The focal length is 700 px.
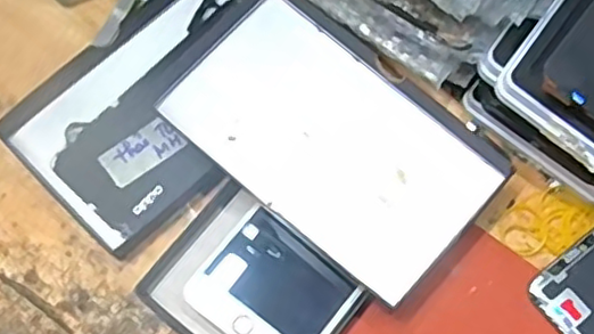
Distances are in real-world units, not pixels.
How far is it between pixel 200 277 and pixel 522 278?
0.173m

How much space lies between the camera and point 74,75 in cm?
41.9

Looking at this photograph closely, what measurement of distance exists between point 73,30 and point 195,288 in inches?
7.11

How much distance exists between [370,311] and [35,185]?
0.200m

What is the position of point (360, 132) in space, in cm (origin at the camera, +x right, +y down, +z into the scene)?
(3.6, -1.8, 39.4)

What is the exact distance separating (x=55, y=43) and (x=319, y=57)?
0.519ft

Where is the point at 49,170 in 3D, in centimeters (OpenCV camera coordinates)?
(-13.8, 0.3, 40.6)

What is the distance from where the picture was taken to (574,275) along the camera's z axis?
1.198ft

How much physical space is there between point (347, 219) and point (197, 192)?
0.085 metres

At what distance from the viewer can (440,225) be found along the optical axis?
36.0 centimetres

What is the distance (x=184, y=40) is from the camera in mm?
428

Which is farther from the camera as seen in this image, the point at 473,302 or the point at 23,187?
the point at 23,187

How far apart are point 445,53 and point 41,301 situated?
0.832 ft

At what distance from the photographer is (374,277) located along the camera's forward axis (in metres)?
0.351

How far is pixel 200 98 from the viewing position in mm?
399

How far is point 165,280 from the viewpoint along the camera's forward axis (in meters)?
0.372

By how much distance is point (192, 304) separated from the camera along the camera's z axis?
36.5 centimetres

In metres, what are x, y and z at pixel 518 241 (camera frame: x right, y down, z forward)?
(0.124, 0.041, 0.381)

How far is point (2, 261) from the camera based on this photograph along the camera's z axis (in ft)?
1.270
